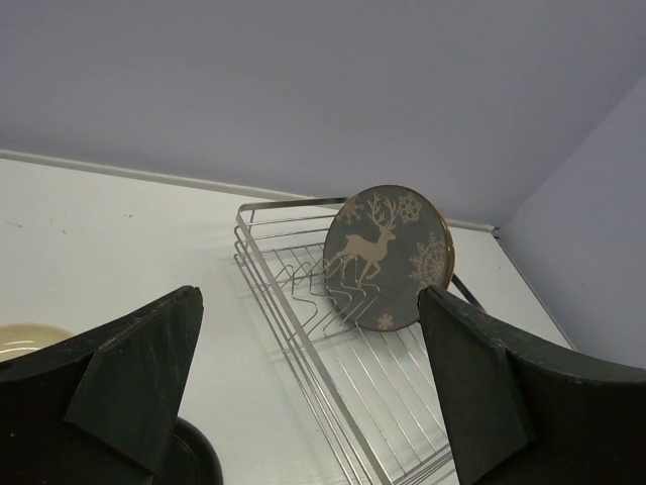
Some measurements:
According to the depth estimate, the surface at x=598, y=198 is 85.3 cm from the camera.
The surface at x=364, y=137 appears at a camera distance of 74.5 cm.
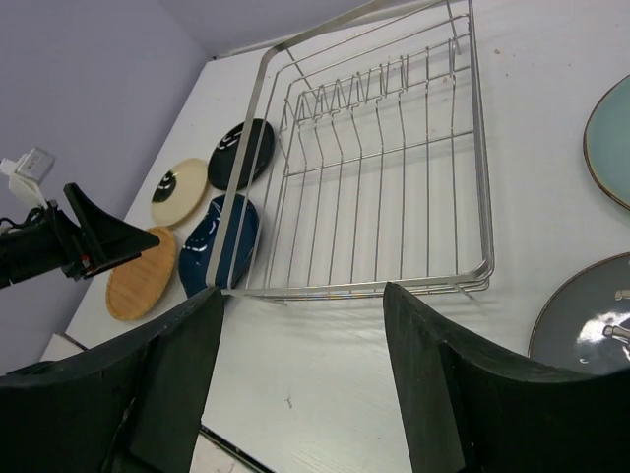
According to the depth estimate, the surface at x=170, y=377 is 9.5 cm from the camera.
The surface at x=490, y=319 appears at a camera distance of 37.3 cm.
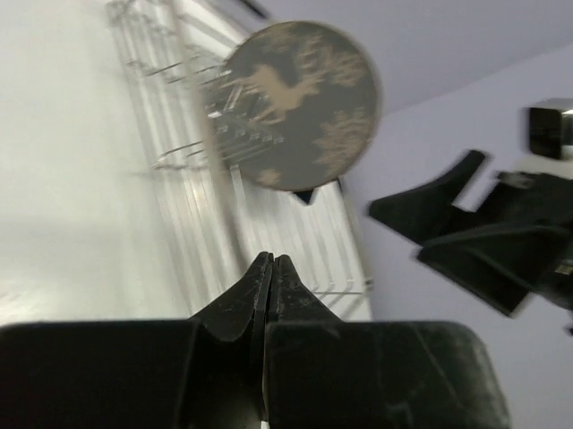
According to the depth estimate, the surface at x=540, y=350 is 71.8 cm from the camera.
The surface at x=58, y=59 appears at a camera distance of 29.7 cm.
